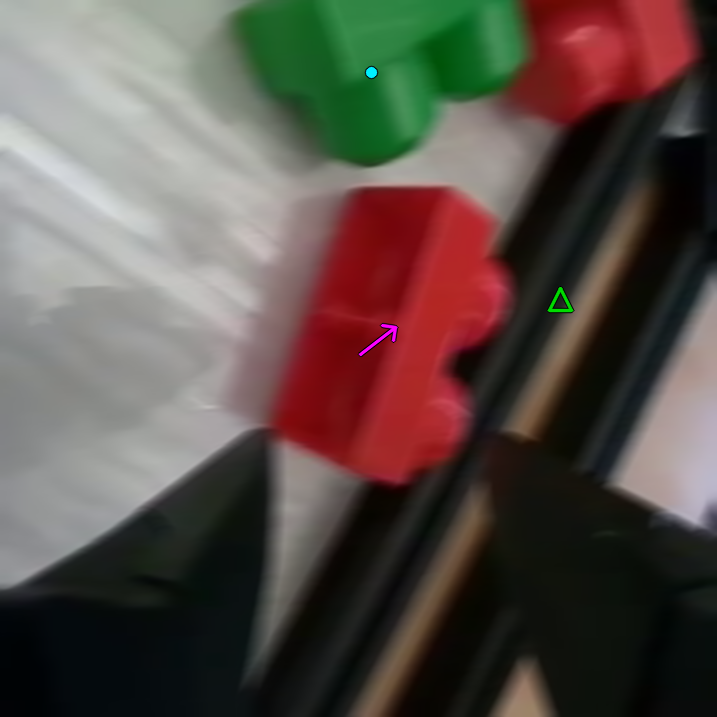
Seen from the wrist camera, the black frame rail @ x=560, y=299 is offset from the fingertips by 6 centimetres right.
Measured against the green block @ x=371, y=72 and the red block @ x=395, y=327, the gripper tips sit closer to the red block.
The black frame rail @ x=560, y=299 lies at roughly 19 centimetres from the camera.
